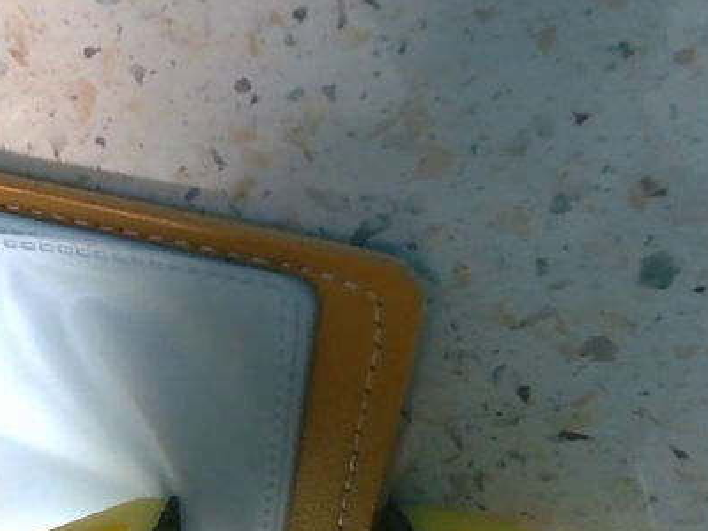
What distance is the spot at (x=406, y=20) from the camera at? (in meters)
The camera is 0.066 meters from the spot at (x=406, y=20).

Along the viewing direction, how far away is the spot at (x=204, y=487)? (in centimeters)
Its depth is about 8.5 centimeters.

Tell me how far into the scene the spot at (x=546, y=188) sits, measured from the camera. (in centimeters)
It's 7.0 centimeters away.

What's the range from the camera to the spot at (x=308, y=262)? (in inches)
2.9 inches.

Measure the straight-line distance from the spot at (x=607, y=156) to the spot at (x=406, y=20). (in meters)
Around 0.023 meters, point to point.

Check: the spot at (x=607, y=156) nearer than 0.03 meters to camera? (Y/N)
N

